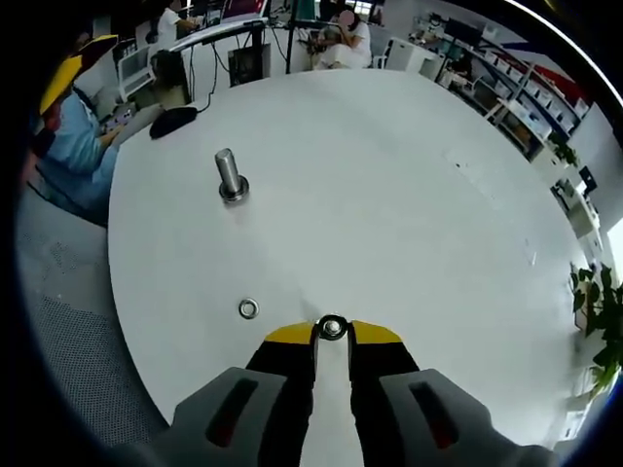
(1) Give me the range from the camera to the white table @ (409, 194). Answer in a sentence.
Solution: The z-distance from the camera to the white table @ (409, 194) is 10.6 in.
(2) Tell me the distance from the viewpoint to the point at (165, 266). Answer in a sentence.
Solution: By my estimate, the point at (165, 266) is 6.9 in from the camera.
(3) How far into the scene is the black mouse @ (174, 121), counting from the camera? Answer in a sentence.
Solution: The black mouse @ (174, 121) sits 10.9 in from the camera.
(4) Say the depth of the small metal washer @ (332, 328). Answer in a sentence.
Solution: From the viewpoint of this photo, the small metal washer @ (332, 328) is 4.6 in away.
(5) Find the depth of the short threaded metal stud @ (229, 172). Answer in a sentence.
Solution: The estimated depth of the short threaded metal stud @ (229, 172) from the camera is 7.4 in.
